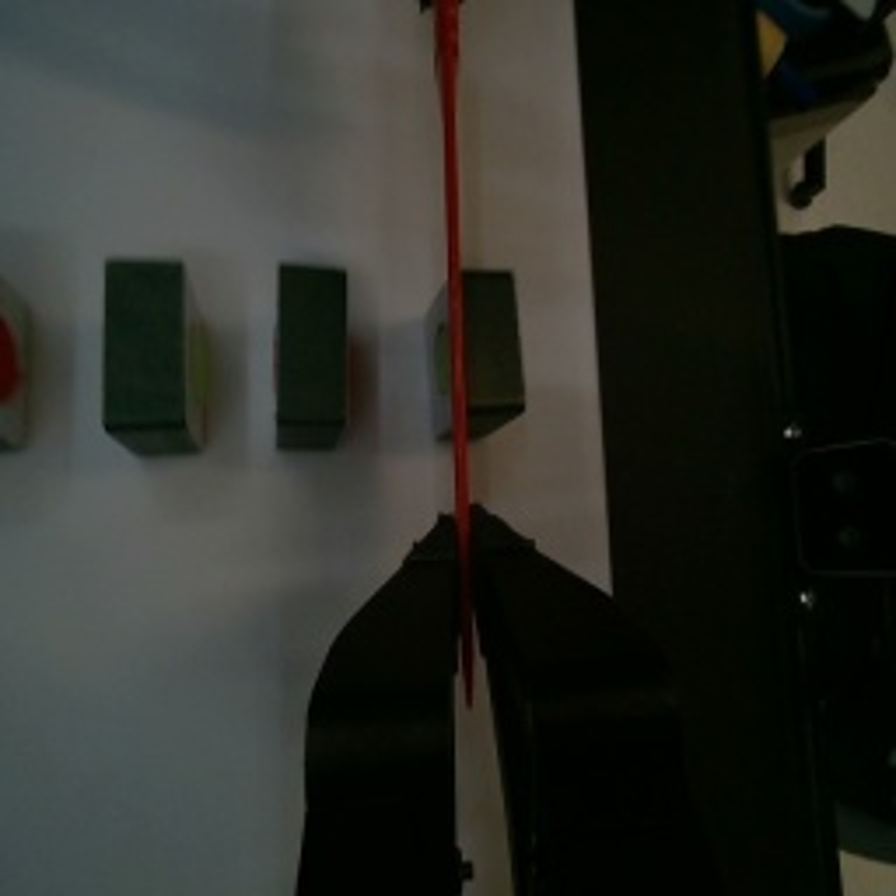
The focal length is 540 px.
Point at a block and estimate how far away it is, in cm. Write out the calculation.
Location: (313, 302)
Opposite edges: (278, 358), (348, 358)
Apparent span = 348 - 278 = 70 px
True span ≈ 1.6 cm
Distance = focal length * true span / apparent span = 540 * 1.6 / 70 = 12.3 cm
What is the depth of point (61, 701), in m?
0.132
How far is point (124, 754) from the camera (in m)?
0.134
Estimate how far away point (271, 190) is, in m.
0.159
